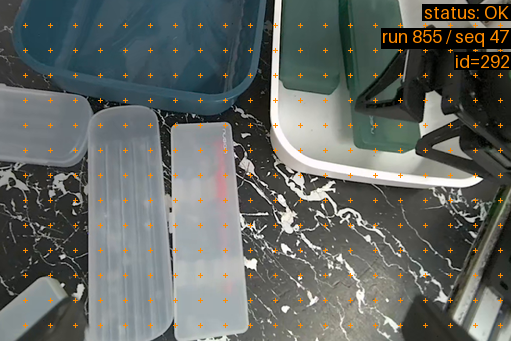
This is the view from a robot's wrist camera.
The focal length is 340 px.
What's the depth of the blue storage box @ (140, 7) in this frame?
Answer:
The depth is 0.450 m.
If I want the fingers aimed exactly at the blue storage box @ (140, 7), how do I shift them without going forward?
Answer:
That's 0.140 m left and 0.007 m up.
